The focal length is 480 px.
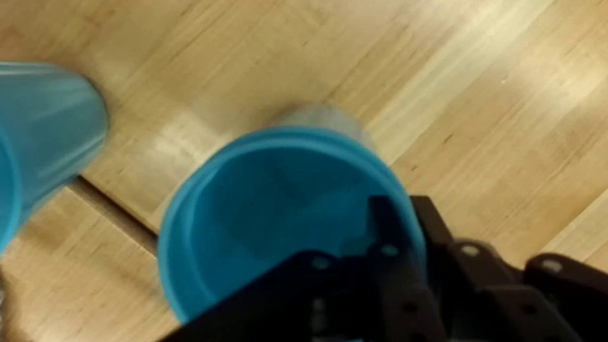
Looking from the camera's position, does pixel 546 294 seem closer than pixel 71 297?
Yes

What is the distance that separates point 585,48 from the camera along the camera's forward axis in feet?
0.846

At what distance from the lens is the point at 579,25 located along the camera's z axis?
255 mm

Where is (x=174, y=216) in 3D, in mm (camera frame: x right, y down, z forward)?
(-40, 14, 149)

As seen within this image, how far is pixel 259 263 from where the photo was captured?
192 mm

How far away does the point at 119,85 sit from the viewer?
0.825 feet

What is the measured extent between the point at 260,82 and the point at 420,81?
0.280 ft

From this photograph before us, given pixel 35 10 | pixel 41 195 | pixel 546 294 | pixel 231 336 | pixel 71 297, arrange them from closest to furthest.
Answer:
pixel 231 336, pixel 546 294, pixel 41 195, pixel 35 10, pixel 71 297

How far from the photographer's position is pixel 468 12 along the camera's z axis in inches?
9.87

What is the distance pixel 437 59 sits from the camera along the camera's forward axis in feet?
0.839

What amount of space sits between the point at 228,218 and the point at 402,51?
0.132m

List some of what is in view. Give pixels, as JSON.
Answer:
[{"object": "light-blue cup", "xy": [277, 206]}]

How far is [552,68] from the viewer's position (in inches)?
10.23

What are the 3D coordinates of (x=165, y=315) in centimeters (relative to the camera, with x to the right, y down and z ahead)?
(-8.0, 8.4, 28.2)

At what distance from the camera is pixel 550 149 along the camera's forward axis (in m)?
0.270

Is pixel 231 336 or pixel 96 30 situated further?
pixel 96 30

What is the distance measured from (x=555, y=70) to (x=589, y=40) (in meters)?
0.023

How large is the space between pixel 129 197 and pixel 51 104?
8.9 cm
